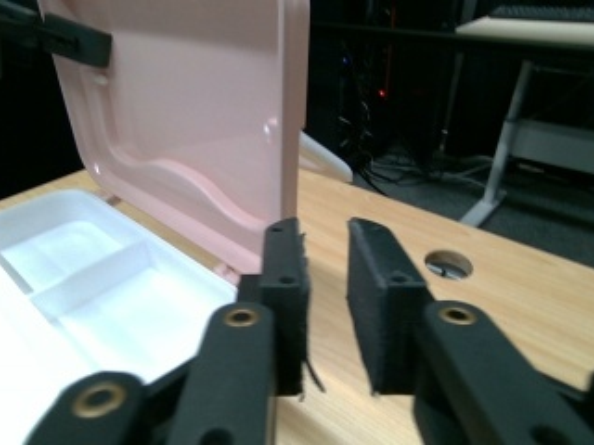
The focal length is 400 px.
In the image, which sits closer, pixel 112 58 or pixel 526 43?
pixel 112 58

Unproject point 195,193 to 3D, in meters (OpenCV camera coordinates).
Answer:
(-0.062, -0.018, 0.246)

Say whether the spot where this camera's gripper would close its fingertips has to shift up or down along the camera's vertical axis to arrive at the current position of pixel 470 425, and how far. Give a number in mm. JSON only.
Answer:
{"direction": "down", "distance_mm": 19}

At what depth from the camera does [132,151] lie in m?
0.300

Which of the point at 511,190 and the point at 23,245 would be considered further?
the point at 511,190

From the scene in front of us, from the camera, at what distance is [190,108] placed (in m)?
0.238

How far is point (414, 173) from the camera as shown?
1.983 metres

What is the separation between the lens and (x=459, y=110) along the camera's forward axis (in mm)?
1986

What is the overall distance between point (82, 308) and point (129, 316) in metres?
0.030

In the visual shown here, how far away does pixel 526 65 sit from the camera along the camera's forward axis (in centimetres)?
136.7

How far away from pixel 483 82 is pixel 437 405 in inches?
82.32

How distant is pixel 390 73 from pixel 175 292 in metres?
1.971

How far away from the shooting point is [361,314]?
3.55 inches

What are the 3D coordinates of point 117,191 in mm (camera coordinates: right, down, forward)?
(-141, -24, 315)

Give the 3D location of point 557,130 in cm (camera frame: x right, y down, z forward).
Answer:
(93.3, -32.9, 145.0)

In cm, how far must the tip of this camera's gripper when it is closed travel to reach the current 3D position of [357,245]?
2.0

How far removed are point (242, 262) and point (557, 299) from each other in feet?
1.066

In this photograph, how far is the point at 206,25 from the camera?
0.206 metres

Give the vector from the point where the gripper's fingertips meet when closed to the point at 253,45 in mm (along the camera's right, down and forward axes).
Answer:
(-28, -90, 77)

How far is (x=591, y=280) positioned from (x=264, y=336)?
0.461m

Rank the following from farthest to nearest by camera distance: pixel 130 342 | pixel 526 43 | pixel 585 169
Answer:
pixel 585 169
pixel 526 43
pixel 130 342

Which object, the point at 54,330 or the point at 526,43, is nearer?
the point at 54,330

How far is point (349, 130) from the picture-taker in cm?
190.1

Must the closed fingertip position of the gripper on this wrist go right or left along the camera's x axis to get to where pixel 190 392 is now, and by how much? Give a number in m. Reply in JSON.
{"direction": "left", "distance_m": 0.021}

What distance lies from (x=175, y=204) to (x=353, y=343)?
0.192 meters

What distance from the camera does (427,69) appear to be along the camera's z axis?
6.020 ft

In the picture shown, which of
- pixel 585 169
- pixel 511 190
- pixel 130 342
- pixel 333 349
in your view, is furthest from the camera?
pixel 511 190
